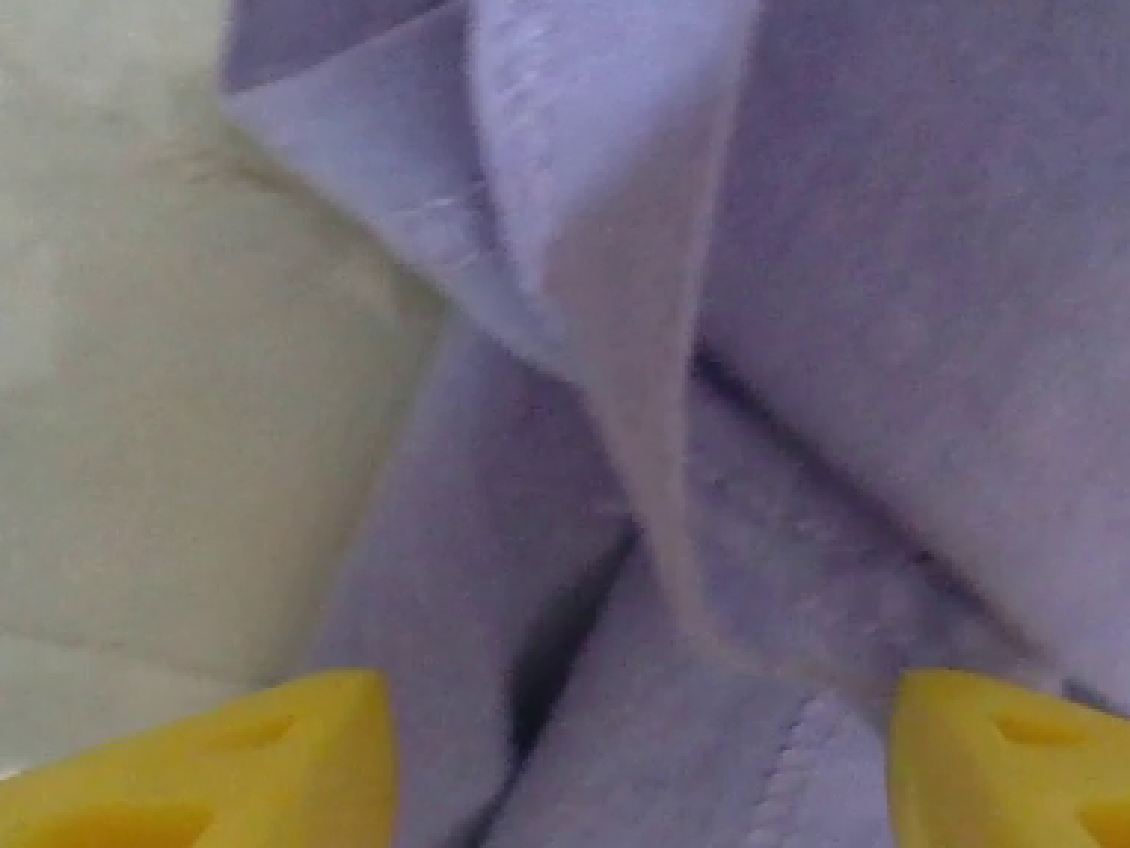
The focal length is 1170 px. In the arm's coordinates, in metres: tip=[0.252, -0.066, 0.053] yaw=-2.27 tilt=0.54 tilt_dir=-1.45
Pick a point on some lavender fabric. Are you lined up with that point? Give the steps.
Lavender fabric: pixel (843, 348)
Spot straight below the gripper: (527, 610)
Gap right in the image ≈ 0.022 m
Gap up in the image ≈ 0.029 m
Image right, in the arm's axes = (cos(yaw), sin(yaw)) = (cos(-2.27), sin(-2.27)) = (-0.644, -0.765)
Image up, in the arm's axes = (-sin(yaw), cos(yaw)) = (0.765, -0.644)
Move = gap right × image right + gap up × image up = 0.022 × (-0.644, -0.765) + 0.029 × (0.765, -0.644) = (0.008, -0.036) m
Goal = tip + move = (0.252, -0.066) + (0.008, -0.036) = (0.260, -0.102) m
Distance to move = √(0.008² + (-0.036)²) = 0.037 m
Lined up (within 0.02 m)? 0.037 ≥ 0.02, so no
